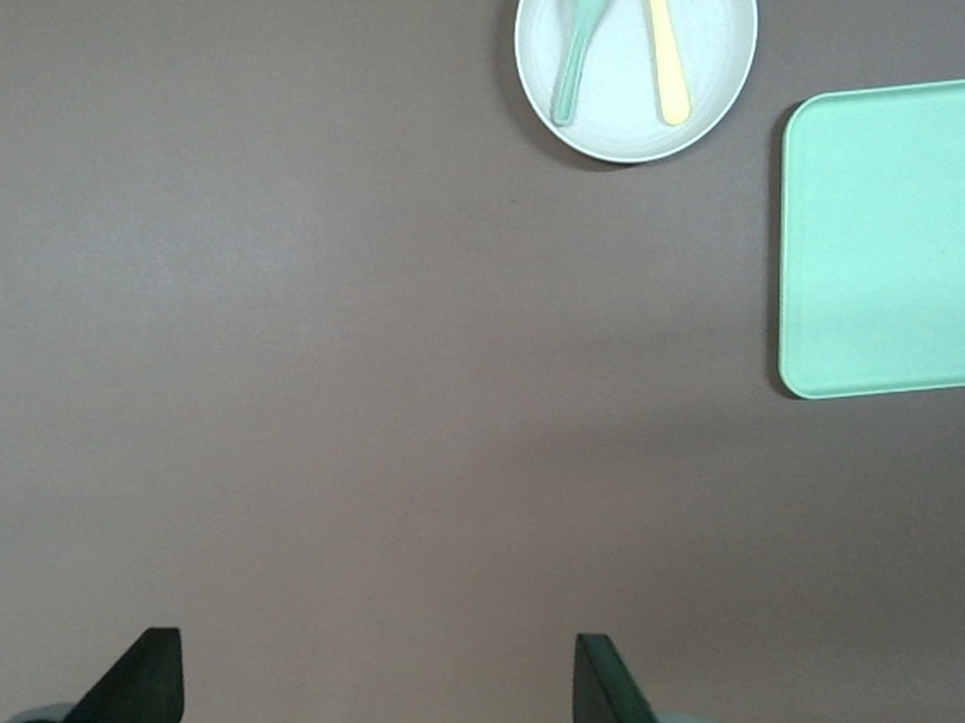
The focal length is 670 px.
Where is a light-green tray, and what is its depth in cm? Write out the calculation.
Pixel: (871, 325)
Edge pixels: (872, 90), (872, 392)
Span in pixels = 392 − 90 = 302 px
True span ≈ 26.6 cm
Depth = focal length × true span / span in pixels = 670 × 26.6 / 302 = 59.0 cm
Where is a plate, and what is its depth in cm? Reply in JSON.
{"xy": [619, 127], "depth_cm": 57.7}
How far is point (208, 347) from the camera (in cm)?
61.6
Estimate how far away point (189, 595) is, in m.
0.665
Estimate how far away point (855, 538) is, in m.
0.651
